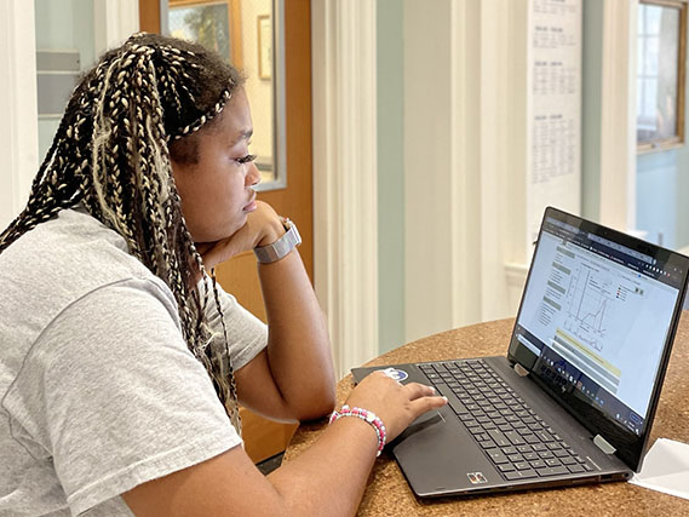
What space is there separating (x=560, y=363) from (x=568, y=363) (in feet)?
0.10

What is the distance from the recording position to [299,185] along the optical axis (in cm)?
303

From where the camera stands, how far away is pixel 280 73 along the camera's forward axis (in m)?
2.89

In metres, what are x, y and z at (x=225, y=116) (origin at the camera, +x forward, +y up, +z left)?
(1.05, 0.17, 0.14)

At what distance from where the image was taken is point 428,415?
1.22 m

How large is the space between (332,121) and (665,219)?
3.25 meters

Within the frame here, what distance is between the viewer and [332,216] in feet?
9.98

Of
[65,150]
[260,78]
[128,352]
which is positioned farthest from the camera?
[260,78]

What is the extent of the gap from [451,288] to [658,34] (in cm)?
287

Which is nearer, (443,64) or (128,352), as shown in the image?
(128,352)

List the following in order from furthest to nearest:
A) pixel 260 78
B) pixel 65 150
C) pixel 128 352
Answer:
pixel 260 78 → pixel 65 150 → pixel 128 352

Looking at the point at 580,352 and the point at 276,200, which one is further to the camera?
the point at 276,200

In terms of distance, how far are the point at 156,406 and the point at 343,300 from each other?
222cm

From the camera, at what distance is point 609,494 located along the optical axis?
40.2 inches

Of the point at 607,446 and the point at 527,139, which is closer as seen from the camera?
the point at 607,446

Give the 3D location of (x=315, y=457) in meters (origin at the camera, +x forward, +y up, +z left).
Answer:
(1.01, -0.23, 0.03)

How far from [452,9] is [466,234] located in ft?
2.60

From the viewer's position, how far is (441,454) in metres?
1.11

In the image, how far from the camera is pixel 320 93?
118 inches

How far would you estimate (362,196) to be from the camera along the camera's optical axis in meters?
3.05

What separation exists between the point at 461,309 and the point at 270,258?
189 centimetres

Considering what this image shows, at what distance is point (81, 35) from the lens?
2116mm

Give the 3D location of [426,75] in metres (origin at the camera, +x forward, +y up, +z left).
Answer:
(3.11, 0.65, -0.29)
